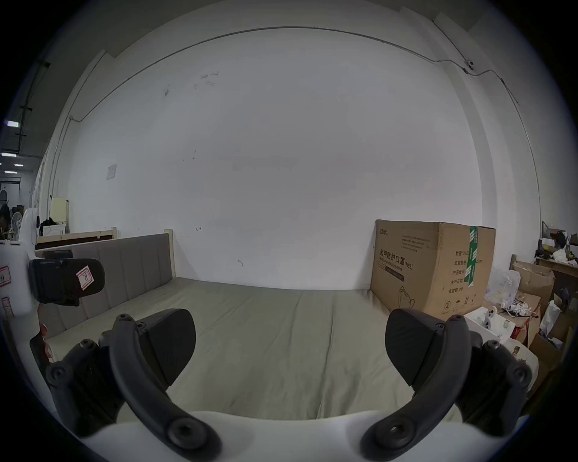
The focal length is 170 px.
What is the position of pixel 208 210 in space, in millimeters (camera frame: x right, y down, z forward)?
(-574, -148, 1136)

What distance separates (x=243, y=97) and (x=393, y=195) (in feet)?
4.510

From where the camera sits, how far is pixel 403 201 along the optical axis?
1054 mm

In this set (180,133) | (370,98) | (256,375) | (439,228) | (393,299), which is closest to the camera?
(256,375)

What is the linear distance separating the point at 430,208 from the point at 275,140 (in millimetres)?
1293

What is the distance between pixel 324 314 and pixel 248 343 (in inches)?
16.22

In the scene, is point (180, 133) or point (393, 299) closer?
point (393, 299)

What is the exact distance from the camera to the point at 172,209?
1.152 m

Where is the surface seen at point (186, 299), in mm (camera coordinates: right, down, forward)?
(-592, 396, 825)

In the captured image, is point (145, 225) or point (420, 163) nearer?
point (420, 163)

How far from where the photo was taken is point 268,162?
1.092 metres

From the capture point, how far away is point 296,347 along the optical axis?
0.535 m

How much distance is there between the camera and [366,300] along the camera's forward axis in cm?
90.9

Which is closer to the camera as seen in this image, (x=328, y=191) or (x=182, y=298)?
(x=182, y=298)

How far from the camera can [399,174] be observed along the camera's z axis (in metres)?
1.040

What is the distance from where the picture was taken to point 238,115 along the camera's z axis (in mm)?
1075

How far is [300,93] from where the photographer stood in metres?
1.037

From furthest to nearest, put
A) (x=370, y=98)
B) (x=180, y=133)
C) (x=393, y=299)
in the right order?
1. (x=180, y=133)
2. (x=370, y=98)
3. (x=393, y=299)

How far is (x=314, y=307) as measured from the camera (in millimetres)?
854

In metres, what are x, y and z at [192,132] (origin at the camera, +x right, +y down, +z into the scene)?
(-0.783, -0.806, 1.101)

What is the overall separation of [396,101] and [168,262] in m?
2.266

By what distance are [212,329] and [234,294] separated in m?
0.381

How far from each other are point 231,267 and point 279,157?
2.718ft
